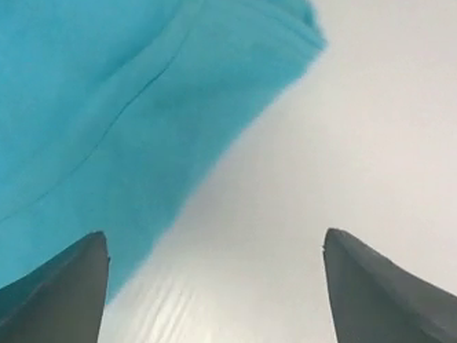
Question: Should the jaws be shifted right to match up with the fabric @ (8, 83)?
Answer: nope

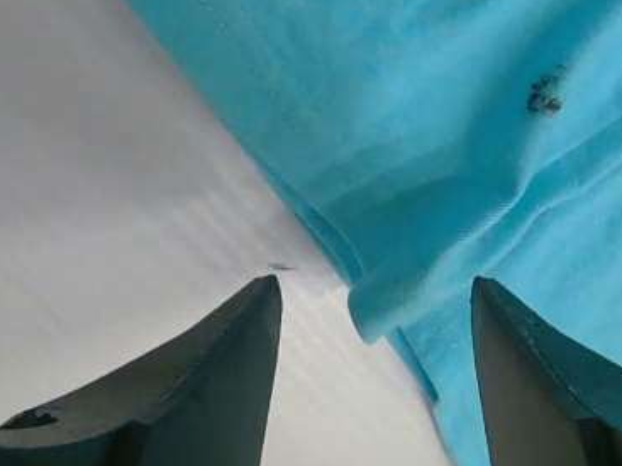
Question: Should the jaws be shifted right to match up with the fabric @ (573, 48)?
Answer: yep

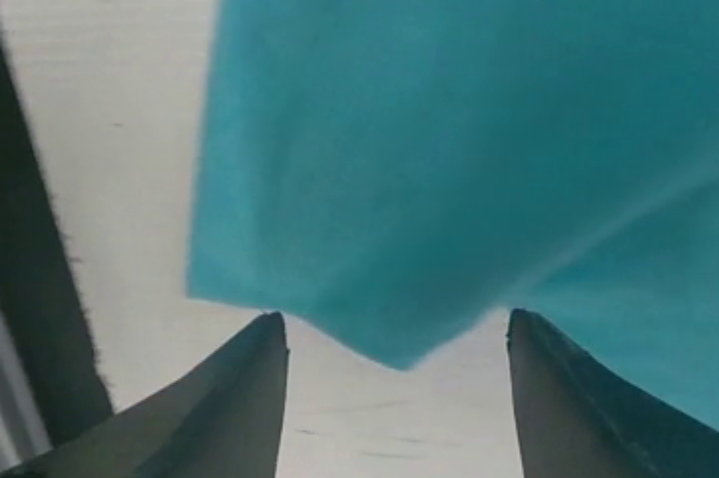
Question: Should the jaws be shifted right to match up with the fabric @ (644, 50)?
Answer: yep

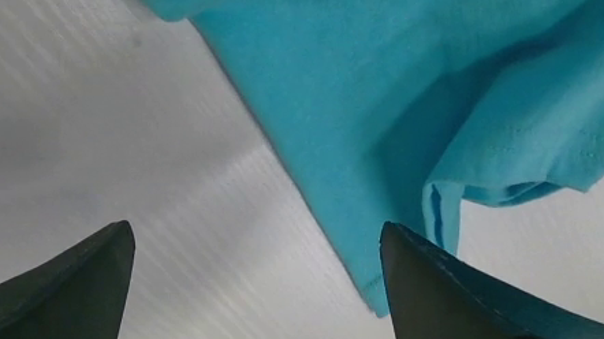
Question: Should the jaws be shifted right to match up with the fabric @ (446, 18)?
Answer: yep

